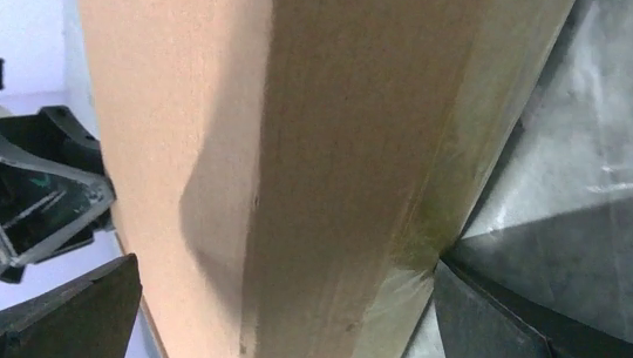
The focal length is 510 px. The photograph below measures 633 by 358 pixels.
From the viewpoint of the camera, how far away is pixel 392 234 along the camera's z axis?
114mm

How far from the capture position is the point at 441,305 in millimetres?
140

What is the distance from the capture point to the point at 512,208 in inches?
5.00

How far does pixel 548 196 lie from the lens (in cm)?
11.8

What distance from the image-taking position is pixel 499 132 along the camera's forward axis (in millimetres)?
112

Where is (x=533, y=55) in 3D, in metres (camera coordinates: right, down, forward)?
(0.041, -0.023, 0.098)

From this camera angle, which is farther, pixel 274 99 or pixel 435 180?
pixel 435 180

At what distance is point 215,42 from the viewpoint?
9.4 centimetres

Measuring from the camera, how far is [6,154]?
0.983 ft

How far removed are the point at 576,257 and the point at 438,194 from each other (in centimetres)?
3.5

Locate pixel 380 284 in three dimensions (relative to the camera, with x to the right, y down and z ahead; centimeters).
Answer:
(1.6, 2.7, 12.8)

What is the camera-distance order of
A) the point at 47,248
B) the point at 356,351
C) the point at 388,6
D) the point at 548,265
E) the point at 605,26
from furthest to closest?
the point at 47,248
the point at 356,351
the point at 548,265
the point at 605,26
the point at 388,6

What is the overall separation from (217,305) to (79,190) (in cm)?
19.1

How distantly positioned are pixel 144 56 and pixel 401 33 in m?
0.092

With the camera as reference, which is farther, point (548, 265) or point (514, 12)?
point (548, 265)

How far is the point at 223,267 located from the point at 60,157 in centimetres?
28.4

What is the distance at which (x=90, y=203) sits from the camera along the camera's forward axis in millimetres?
288

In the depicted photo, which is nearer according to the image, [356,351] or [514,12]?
[514,12]

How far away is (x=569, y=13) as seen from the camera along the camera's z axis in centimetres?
10.4

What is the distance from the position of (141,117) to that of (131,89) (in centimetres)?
1.2

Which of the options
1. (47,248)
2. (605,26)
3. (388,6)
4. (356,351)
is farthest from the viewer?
(47,248)

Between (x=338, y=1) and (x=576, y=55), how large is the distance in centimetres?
5.9

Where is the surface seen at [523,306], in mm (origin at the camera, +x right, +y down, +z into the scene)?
(42, 26, 101)
